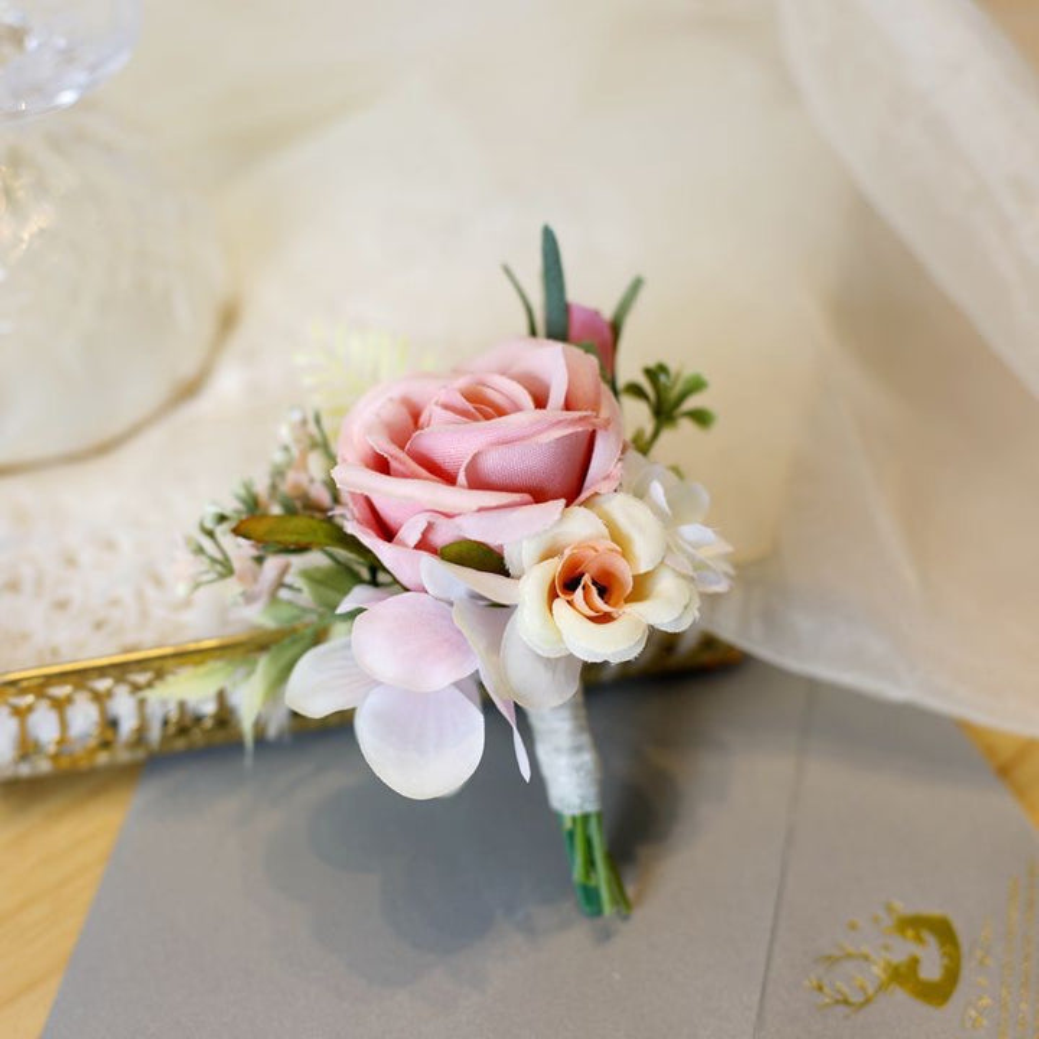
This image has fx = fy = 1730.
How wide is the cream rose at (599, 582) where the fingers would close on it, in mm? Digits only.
25
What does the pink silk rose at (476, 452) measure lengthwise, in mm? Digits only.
47
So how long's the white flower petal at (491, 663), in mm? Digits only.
30
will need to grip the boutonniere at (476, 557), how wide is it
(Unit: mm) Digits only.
88
